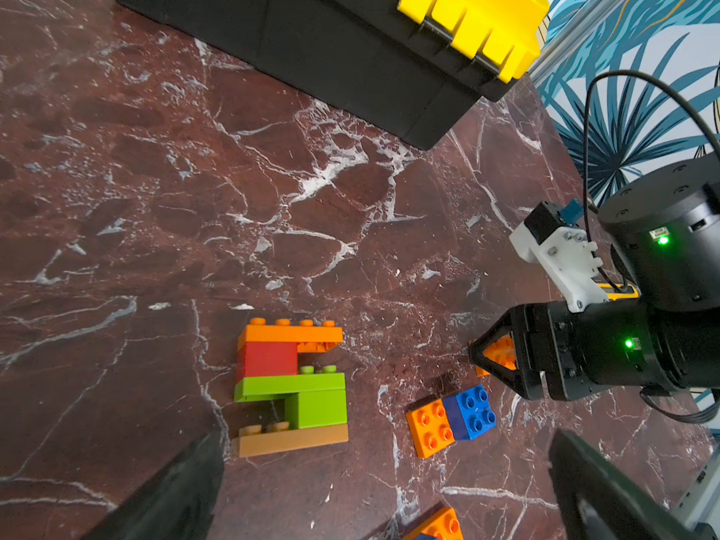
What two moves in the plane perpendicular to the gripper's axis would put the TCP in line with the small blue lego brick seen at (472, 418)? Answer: 69 mm right, 140 mm down
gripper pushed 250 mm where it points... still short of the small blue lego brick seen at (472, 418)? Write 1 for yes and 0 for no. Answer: 0
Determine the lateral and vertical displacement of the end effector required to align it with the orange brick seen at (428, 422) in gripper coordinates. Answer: 34 mm right, 141 mm down
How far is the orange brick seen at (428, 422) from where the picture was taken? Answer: about 265 mm
